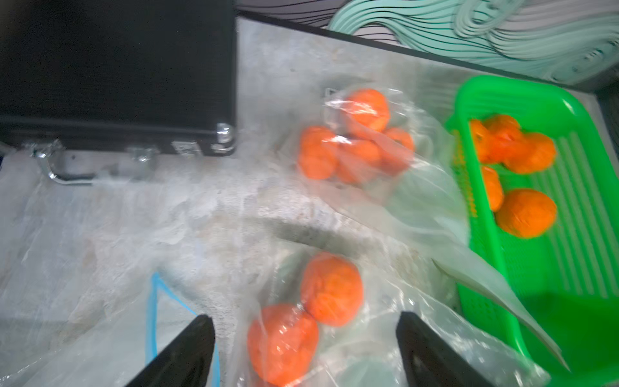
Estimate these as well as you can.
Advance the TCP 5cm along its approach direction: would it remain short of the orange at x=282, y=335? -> yes
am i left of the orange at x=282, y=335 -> no
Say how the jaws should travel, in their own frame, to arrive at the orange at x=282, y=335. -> left: 2.4cm, down: 12.9cm, forward: 7.6cm
